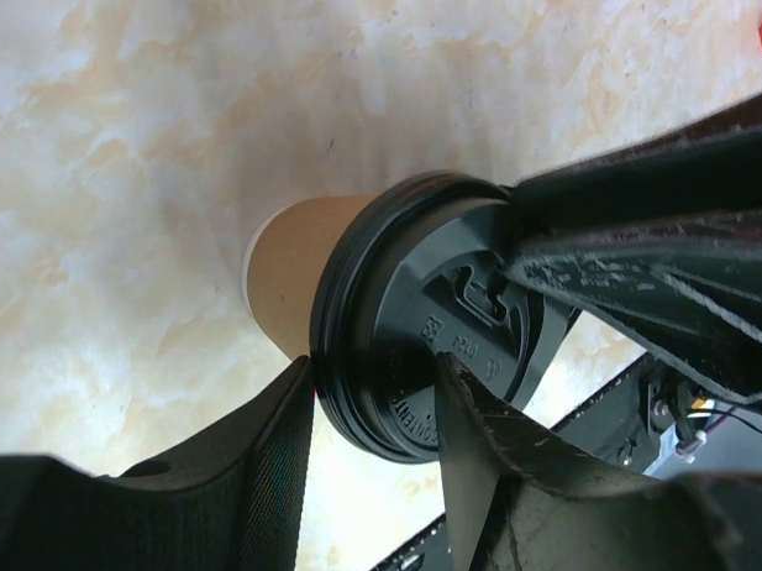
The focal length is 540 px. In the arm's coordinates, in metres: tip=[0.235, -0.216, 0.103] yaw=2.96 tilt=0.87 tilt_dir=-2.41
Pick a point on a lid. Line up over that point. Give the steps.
Lid: pixel (418, 299)
Where the gripper would land: (374, 365)
Offset right in the image: about 0.004 m
Offset up in the image: about 0.021 m
Image right, in the arm's axes = (cos(yaw), sin(yaw)) = (cos(2.96), sin(2.96)) = (-0.984, 0.181)
Image up, in the arm's axes = (-sin(yaw), cos(yaw)) = (-0.181, -0.984)
Move = offset right * image right + offset up * image up = 0.004 * (-0.984, 0.181) + 0.021 * (-0.181, -0.984) = (-0.008, -0.020) m
Target = tip + move = (0.235, -0.216) + (-0.008, -0.020) = (0.227, -0.236) m
Distance to move = sqrt((-0.008)^2 + (-0.020)^2) = 0.022 m
Lined up already (within 0.02 m)? 0.022 >= 0.02, so no
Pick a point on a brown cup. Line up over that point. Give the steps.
Brown cup: pixel (294, 240)
Where the gripper would land: (374, 365)
Offset right in the image: about 0.004 m
Offset up in the image: about 0.030 m
Image right, in the arm's axes = (cos(yaw), sin(yaw)) = (cos(2.96), sin(2.96)) = (-0.984, 0.181)
Image up, in the arm's axes = (-sin(yaw), cos(yaw)) = (-0.181, -0.984)
Move = offset right * image right + offset up * image up = 0.004 * (-0.984, 0.181) + 0.030 * (-0.181, -0.984) = (-0.009, -0.029) m
Target = tip + move = (0.235, -0.216) + (-0.009, -0.029) = (0.226, -0.245) m
Distance to move = sqrt((-0.009)^2 + (-0.029)^2) = 0.030 m
Lined up already (within 0.02 m)? 0.030 >= 0.02, so no
